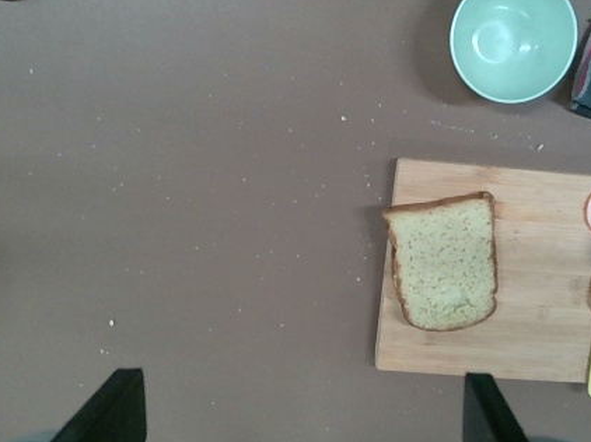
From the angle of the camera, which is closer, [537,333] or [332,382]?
[537,333]

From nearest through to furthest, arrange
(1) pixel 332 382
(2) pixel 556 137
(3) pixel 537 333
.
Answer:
(2) pixel 556 137 → (3) pixel 537 333 → (1) pixel 332 382

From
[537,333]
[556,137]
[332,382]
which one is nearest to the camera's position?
[556,137]

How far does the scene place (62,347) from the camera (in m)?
0.640

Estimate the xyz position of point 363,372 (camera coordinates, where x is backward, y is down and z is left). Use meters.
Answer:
(-0.626, 0.173, -0.079)

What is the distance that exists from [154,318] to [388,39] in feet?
1.293

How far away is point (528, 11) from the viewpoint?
1.616ft

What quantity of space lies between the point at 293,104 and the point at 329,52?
65 millimetres

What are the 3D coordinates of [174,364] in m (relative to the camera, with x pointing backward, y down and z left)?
(-0.637, 0.161, 0.135)

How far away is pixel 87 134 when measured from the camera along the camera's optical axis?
0.579 metres

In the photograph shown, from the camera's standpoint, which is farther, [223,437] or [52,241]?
[223,437]

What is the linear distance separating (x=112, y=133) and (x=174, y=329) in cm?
22.5

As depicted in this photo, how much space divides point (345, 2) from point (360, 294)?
311mm

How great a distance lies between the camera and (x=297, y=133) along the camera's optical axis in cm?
56.4

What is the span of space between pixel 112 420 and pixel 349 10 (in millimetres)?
482

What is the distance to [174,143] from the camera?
22.65 inches

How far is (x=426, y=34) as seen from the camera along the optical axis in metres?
0.530

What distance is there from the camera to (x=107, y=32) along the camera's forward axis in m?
0.552

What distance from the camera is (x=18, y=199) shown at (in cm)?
60.1

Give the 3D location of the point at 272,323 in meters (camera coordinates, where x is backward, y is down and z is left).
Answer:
(-0.618, 0.114, 0.024)

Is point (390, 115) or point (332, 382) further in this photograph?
point (332, 382)

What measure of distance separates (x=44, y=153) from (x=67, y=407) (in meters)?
0.294

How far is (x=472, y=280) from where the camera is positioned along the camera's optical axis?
0.556 metres
